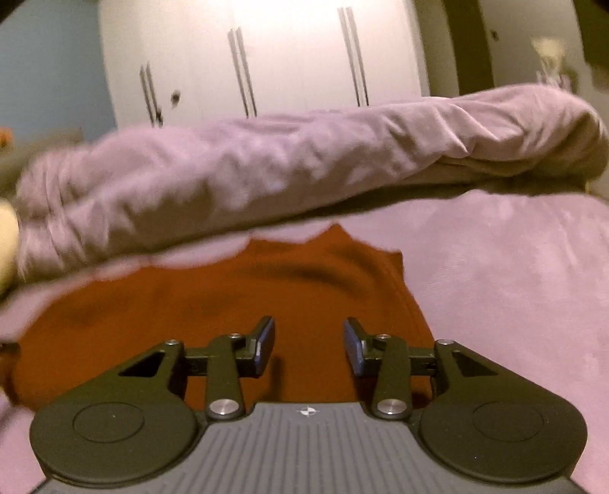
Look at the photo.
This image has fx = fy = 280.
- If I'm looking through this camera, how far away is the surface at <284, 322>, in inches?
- 8.3 inches
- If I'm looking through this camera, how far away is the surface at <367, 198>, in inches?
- 16.5 inches
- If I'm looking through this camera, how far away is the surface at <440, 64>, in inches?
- 107.6 inches
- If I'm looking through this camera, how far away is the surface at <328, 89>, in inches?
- 68.1 inches
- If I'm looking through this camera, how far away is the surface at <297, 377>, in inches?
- 6.5 inches
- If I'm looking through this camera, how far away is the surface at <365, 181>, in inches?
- 15.3 inches
